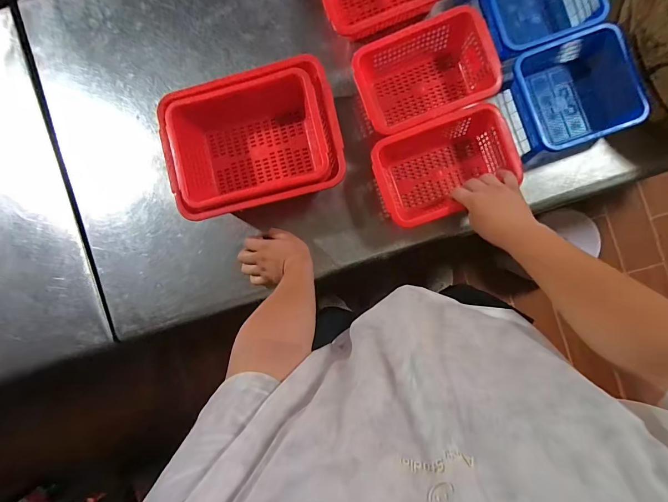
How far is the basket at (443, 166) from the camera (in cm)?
59.5
